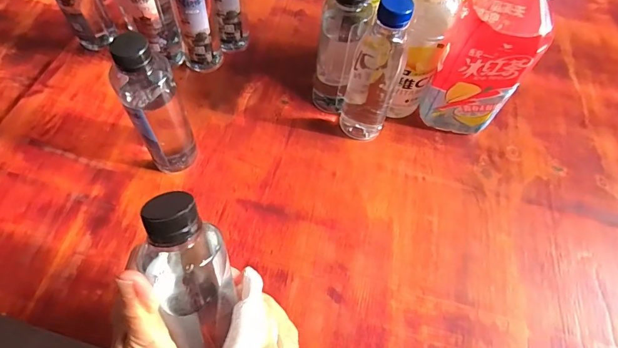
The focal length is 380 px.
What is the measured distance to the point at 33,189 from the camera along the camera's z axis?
1.395ft

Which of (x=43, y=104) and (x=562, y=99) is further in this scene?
(x=562, y=99)

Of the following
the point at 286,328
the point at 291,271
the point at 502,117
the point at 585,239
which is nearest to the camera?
the point at 286,328

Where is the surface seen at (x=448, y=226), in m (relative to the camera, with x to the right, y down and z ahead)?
(0.155, 0.059, 0.438)

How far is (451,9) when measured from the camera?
15.01 inches

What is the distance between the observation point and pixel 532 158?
49.2cm

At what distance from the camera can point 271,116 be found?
1.643 ft

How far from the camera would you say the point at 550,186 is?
0.473 metres

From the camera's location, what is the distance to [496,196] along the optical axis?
46.4cm

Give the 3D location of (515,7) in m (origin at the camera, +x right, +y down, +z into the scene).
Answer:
(0.225, -0.183, 0.424)

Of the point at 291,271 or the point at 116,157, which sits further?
the point at 116,157

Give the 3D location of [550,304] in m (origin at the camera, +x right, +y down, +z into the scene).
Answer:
(0.246, 0.133, 0.408)

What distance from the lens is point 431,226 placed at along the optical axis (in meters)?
0.439

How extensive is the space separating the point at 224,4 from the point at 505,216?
0.431 meters

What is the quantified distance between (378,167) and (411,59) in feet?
0.433

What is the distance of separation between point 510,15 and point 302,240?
34.2cm

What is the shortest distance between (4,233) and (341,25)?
44.0cm

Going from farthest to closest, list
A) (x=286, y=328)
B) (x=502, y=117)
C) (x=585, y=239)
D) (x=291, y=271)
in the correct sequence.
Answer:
(x=502, y=117)
(x=585, y=239)
(x=291, y=271)
(x=286, y=328)

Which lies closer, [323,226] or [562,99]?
[323,226]

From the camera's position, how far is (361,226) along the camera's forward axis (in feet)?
1.422

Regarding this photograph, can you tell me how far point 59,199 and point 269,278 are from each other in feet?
0.843

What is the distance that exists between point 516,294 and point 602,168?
21.7cm

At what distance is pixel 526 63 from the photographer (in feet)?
1.287
